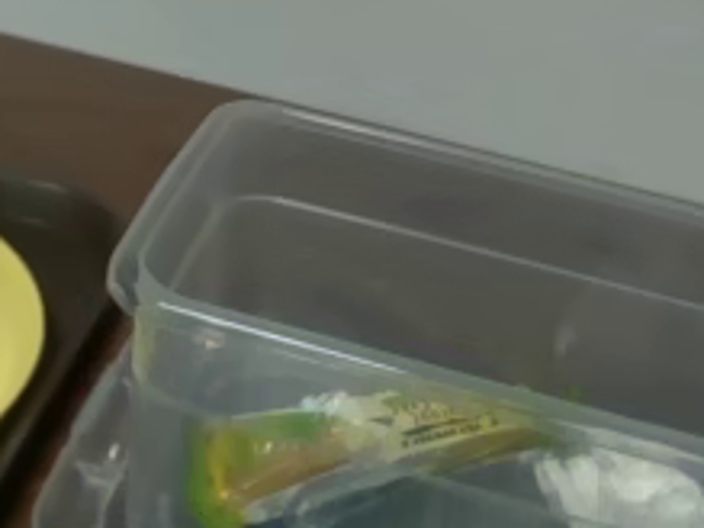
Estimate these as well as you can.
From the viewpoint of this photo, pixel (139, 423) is 29 cm away.
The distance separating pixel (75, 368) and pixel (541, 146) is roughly 34 cm.
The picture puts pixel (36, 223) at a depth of 44 cm.
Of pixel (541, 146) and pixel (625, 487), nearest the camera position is pixel (625, 487).
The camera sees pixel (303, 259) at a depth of 38 cm.
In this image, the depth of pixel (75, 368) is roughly 37 cm.
